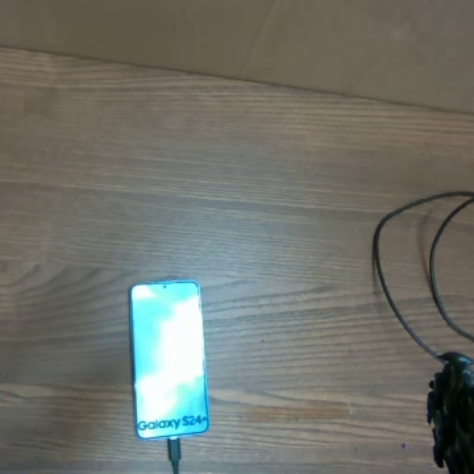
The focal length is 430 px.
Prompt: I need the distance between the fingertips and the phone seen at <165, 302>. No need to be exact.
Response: 37 cm.

